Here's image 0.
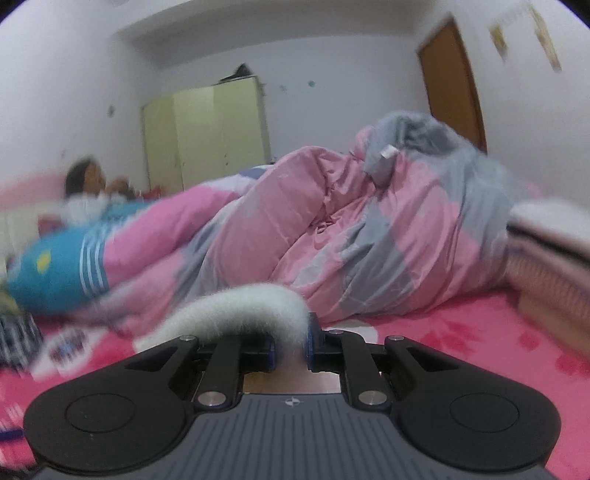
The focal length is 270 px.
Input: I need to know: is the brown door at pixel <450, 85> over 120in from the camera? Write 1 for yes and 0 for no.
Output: 0
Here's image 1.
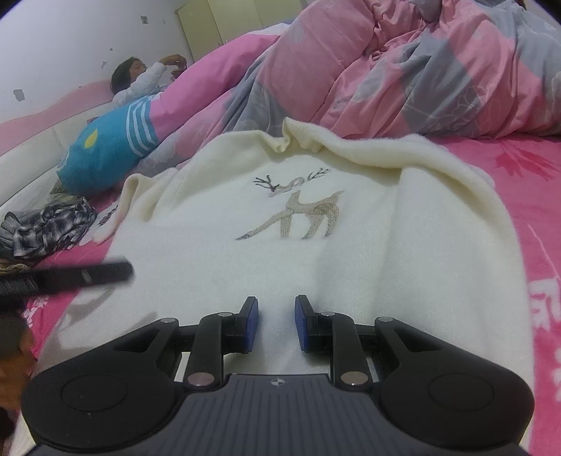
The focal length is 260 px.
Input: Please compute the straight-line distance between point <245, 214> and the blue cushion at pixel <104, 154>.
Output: 20.7in
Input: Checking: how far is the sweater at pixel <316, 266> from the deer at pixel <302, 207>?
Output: The distance is about 4.6in.
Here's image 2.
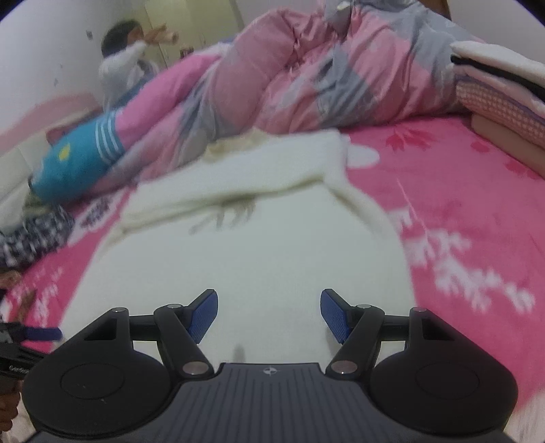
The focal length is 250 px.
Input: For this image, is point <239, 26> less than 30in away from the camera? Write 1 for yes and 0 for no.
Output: 0
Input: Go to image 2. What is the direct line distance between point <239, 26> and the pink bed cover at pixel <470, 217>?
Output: Around 90.5in.
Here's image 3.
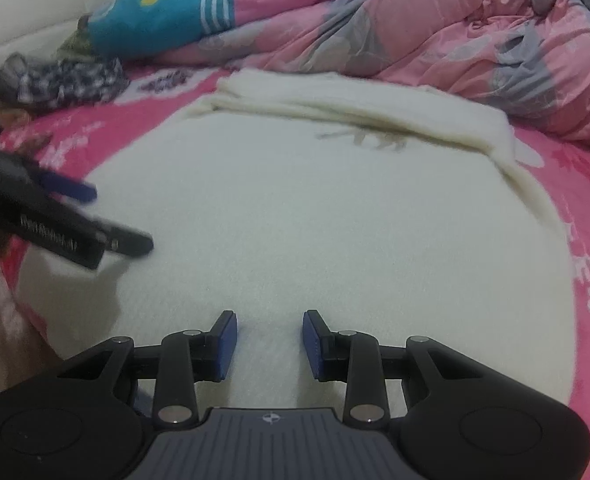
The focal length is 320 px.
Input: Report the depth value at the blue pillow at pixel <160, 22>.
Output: 23.4in, roughly.
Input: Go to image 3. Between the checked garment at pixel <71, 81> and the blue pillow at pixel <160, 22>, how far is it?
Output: It comes to 9.7in.
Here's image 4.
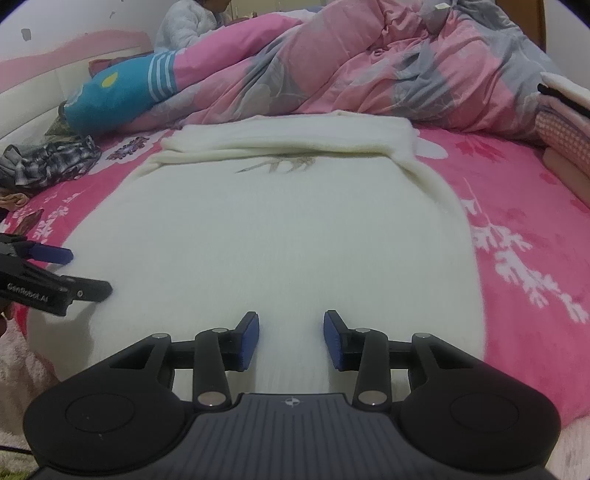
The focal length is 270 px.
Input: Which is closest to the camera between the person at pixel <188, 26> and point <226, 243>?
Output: Point <226, 243> is closest.
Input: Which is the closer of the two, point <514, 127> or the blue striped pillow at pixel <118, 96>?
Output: The closer one is point <514, 127>.
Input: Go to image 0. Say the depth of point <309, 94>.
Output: 89.6in.
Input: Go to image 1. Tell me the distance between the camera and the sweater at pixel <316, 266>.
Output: The sweater at pixel <316, 266> sits about 6.7in away.
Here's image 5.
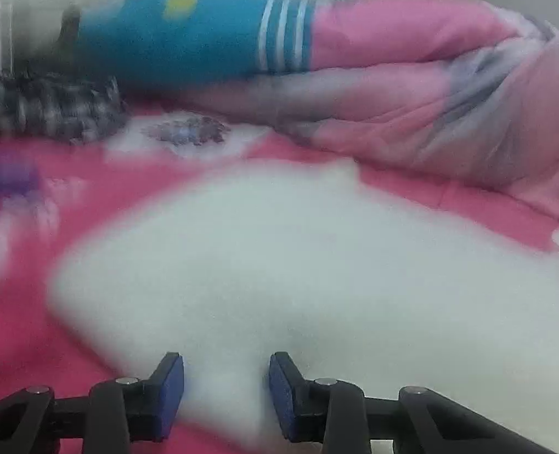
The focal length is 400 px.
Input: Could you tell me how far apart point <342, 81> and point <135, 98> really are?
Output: I get 14.5in.
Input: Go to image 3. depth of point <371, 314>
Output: Point <371, 314> sits about 6.8in away.
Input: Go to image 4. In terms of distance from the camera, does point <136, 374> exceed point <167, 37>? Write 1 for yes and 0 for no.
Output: 0
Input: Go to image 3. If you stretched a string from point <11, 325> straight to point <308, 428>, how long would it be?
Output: It's about 14.1in.
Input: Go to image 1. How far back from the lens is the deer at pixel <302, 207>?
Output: 10.9in, roughly.
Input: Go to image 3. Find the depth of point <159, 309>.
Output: The depth is 6.9in.
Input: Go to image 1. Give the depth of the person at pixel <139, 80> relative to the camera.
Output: Its depth is about 37.7in.
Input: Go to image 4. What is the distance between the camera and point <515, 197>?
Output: Its depth is about 10.4in.
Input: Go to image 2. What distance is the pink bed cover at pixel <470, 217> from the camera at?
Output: Its depth is about 8.5in.
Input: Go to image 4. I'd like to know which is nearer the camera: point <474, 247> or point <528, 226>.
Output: Point <474, 247> is nearer.
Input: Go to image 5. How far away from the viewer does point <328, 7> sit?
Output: Looks like 23.1in.
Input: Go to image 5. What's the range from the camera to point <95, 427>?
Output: 2.6in.
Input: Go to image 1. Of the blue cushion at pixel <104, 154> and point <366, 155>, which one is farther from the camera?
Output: It would be the blue cushion at pixel <104, 154>.
